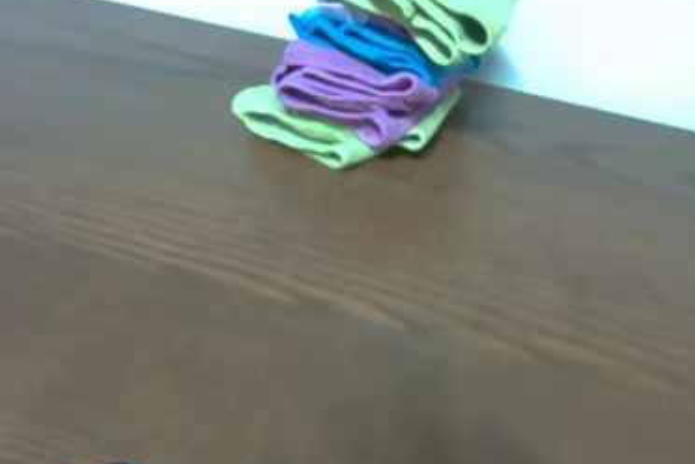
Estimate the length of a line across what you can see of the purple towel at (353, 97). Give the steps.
Physical size: about 11.3 cm
Endpoints: (274, 79), (427, 115)
Size in the image = sqrt((427 - 274)^2 + (115 - 79)^2) = 157 px
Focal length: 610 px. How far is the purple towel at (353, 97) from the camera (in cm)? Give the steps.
Distance from the camera = focal length * physical size / size in the image = 610 * 11.3 / 157 = 43.9 cm
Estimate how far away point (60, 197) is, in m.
0.37
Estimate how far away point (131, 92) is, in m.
0.48
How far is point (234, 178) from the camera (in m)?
0.41
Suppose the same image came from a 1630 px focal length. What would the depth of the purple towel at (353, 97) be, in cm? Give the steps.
Distance from the camera = focal length * physical size / size in the image = 1630 * 11.3 / 157 = 117.3 cm
